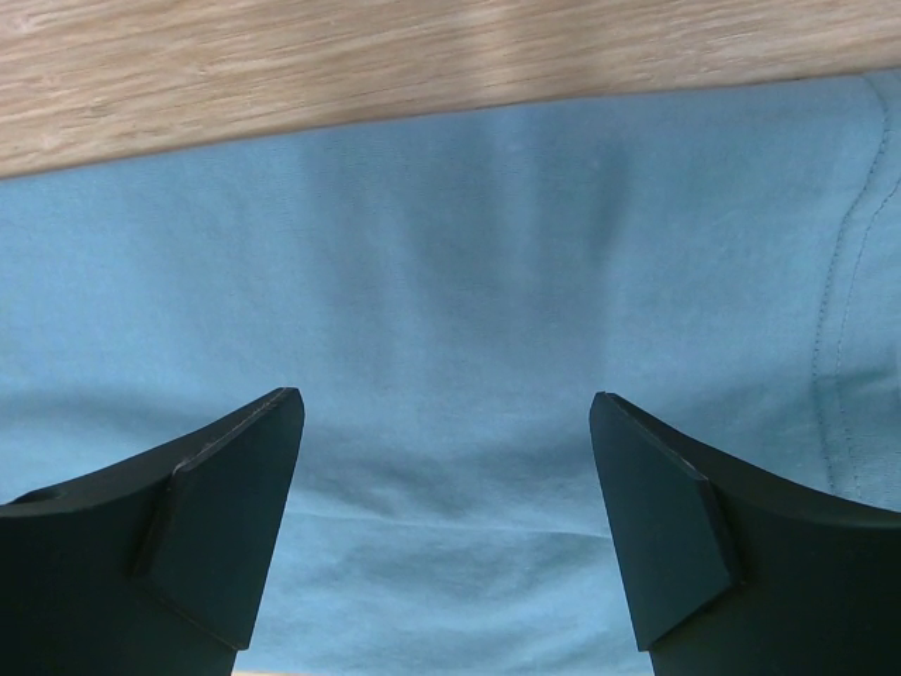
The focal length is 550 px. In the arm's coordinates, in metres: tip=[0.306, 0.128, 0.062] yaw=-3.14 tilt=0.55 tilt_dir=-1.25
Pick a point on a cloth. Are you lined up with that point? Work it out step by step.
Cloth: at (452, 275)
Where the gripper would land: (471, 341)
Gap right in the image: about -0.007 m
Gap up in the image: about 0.023 m
Image right, in the arm's axes = (cos(yaw), sin(yaw)) = (cos(-3.14), sin(-3.14)) = (-1.000, -0.002)
Image up, in the arm's axes = (-sin(yaw), cos(yaw)) = (0.002, -1.000)
Move = gap right * image right + gap up * image up = -0.007 * (-1.000, -0.002) + 0.023 * (0.002, -1.000) = (0.007, -0.023) m
Goal = tip + move = (0.306, 0.128) + (0.007, -0.023) = (0.313, 0.105) m
Distance to move = sqrt(0.007^2 + (-0.023)^2) = 0.024 m
Lined up (within 0.02 m)? 0.024 >= 0.02, so no
